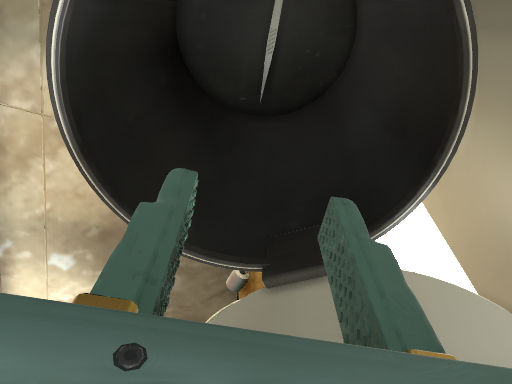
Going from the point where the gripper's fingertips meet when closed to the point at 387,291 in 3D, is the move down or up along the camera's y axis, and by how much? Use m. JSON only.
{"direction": "down", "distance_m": 0.021}

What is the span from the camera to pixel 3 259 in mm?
764

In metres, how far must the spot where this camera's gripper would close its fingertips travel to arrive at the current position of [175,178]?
0.036

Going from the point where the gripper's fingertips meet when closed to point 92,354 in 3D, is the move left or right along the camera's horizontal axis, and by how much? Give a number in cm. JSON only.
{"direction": "left", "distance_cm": 2.5}

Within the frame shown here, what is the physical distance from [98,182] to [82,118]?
0.142 feet

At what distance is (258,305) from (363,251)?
0.567 ft

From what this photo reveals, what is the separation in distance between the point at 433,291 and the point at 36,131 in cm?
61.7

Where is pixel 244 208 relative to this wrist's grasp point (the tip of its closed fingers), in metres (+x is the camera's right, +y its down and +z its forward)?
(-0.012, 0.010, 0.203)

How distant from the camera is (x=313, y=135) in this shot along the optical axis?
461mm

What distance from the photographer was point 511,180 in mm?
272

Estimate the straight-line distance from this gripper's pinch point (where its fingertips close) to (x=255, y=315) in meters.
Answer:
0.142

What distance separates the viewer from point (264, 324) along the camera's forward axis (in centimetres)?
26.1

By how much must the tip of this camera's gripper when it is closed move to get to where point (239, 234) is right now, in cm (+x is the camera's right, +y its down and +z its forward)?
(-1.5, 3.0, 16.9)

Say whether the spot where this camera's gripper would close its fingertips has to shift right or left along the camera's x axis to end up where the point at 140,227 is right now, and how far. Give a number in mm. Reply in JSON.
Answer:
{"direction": "left", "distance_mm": 33}

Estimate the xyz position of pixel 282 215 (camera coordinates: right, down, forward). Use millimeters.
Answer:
(24, 21, 344)

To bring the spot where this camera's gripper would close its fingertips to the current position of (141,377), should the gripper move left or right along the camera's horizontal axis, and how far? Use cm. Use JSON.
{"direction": "left", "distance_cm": 1.7}

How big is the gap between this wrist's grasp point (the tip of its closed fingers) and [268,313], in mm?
139

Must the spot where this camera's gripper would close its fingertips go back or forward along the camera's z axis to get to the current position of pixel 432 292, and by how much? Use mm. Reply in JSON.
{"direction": "forward", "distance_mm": 87}

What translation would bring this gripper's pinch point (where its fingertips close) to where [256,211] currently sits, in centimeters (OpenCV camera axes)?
(-0.1, 1.2, 20.0)

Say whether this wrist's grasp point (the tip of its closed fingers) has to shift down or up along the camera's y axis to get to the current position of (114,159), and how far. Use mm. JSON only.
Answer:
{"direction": "up", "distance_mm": 29}
